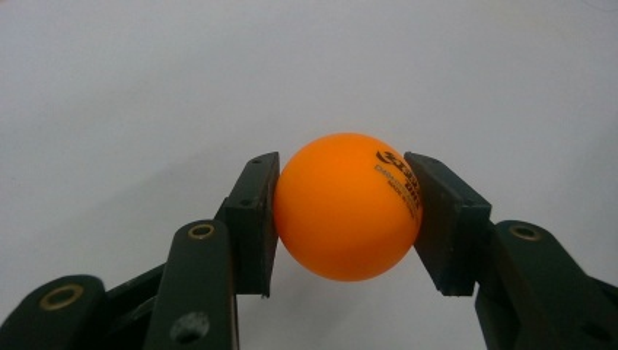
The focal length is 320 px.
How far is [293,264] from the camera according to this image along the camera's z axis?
0.14 metres

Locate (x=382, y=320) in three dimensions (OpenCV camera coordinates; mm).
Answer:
(33, 65, 140)

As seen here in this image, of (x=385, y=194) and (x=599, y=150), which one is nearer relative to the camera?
(x=385, y=194)

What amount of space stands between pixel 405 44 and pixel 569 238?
15.3 cm

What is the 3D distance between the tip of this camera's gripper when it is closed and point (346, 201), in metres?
0.03

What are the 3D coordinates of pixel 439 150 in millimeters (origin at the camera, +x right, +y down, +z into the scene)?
(77, -14, 184)

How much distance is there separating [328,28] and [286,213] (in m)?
0.16

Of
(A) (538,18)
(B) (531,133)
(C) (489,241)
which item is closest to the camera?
(C) (489,241)

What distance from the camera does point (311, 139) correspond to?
0.17 meters

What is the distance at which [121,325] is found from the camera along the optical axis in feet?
0.20

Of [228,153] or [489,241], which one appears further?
[228,153]

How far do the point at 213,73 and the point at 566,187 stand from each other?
221 mm

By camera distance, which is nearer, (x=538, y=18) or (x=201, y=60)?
(x=201, y=60)

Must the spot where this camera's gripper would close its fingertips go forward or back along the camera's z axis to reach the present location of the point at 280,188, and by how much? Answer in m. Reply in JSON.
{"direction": "back", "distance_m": 0.023}

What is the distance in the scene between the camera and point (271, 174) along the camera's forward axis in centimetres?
9.8

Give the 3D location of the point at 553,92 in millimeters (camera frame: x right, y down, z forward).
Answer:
(175, -58, 223)

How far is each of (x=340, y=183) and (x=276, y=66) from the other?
0.416 feet

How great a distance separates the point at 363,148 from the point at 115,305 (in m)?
0.07

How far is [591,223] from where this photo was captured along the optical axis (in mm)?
184

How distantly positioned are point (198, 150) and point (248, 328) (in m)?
0.09

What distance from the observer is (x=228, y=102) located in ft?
0.56

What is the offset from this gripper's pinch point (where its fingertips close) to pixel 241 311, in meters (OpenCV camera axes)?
(-0.038, 0.051, 0.019)

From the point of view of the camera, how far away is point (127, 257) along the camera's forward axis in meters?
0.13

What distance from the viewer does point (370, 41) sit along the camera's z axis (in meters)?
0.21

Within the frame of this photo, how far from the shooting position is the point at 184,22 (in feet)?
0.61

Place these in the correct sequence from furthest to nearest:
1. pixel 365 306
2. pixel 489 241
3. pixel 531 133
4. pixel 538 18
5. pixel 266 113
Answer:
pixel 538 18, pixel 531 133, pixel 266 113, pixel 365 306, pixel 489 241

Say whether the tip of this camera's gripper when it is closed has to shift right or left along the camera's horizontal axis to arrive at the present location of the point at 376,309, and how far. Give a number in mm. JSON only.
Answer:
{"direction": "right", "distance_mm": 20}
